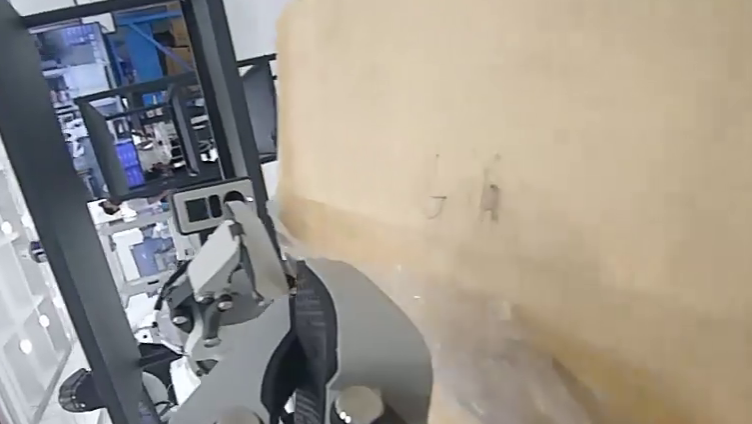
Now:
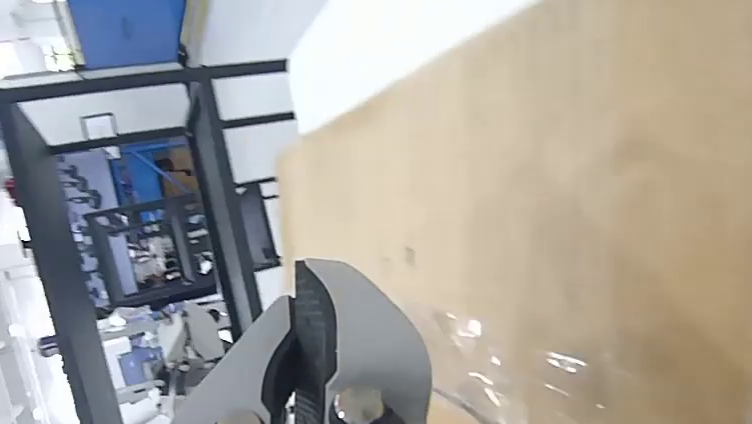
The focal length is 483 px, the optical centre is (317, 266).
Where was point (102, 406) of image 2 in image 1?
[105, 314]
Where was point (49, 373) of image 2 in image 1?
hidden
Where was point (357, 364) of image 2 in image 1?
moved
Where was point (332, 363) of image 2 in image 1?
on the gripper
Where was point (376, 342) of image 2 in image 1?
moved
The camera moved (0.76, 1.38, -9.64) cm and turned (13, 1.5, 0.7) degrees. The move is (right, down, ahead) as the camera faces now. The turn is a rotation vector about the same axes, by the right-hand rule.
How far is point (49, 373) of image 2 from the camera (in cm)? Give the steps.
In image 1: hidden, so can't triangulate
Estimated depth ≈ 549.9 cm
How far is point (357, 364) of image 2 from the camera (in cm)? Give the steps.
In image 1: it moved, so can't triangulate
Estimated depth ≈ 9.4 cm
